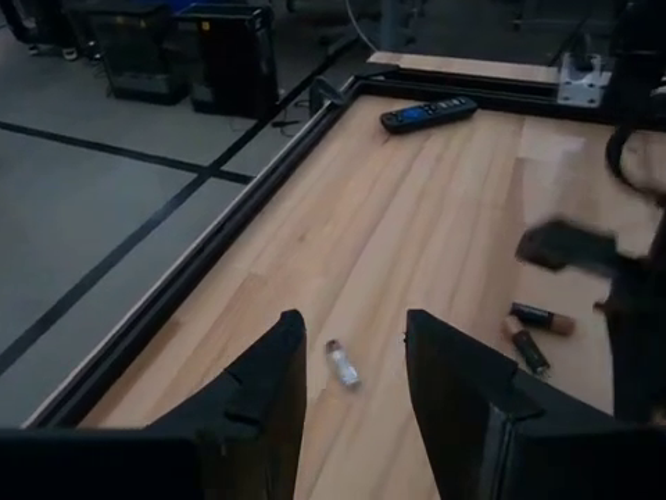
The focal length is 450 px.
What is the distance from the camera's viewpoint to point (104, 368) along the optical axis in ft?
1.111

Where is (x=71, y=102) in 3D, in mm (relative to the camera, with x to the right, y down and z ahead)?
(-1685, -953, 2787)

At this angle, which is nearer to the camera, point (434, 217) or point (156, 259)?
point (434, 217)

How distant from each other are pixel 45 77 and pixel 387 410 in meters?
3.778

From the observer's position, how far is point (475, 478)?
0.070m

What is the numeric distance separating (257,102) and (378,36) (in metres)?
1.040

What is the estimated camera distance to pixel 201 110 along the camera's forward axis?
2601mm

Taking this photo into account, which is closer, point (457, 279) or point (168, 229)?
point (457, 279)

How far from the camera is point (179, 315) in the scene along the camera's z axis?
39.6cm

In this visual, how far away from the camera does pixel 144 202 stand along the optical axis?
1.960 meters

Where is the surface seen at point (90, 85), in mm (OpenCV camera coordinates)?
(-1661, -1129, 2978)

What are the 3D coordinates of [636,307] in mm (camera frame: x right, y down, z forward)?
(150, 29, 229)

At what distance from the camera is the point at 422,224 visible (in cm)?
47.9

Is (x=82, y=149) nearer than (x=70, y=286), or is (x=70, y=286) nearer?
(x=70, y=286)

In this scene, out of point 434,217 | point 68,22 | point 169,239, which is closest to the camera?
point 434,217

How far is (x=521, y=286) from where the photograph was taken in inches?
16.13

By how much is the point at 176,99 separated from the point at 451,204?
2608mm

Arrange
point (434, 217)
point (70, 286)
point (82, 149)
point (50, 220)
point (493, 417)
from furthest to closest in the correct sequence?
point (82, 149) → point (50, 220) → point (70, 286) → point (434, 217) → point (493, 417)

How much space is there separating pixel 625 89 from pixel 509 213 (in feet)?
0.877

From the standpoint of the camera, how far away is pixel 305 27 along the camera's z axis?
3573 millimetres

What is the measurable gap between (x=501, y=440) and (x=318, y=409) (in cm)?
28.3

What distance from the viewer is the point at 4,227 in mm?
1863

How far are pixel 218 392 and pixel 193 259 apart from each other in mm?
383
